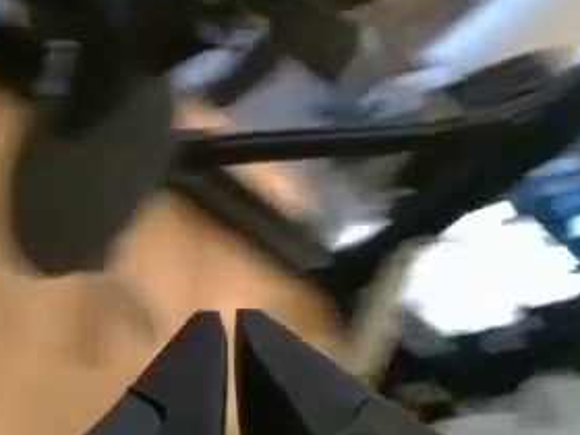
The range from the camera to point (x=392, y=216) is 0.635 m.
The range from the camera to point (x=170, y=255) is 0.501 m.
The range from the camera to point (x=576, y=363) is 0.740 m.
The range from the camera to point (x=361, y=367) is 0.597 m.
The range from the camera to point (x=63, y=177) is 0.287 m.
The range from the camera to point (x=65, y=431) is 0.334 m.
